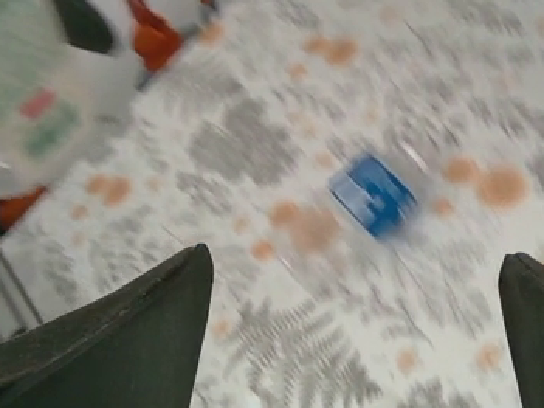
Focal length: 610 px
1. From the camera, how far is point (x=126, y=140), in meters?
0.784 meters.
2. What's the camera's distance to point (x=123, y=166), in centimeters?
76.0 centimeters.
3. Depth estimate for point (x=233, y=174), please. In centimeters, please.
65.8 centimeters.
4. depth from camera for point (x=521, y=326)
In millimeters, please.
123 millimeters.
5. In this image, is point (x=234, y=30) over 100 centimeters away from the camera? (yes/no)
No.
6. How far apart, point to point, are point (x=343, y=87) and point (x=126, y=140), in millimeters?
294 millimeters.
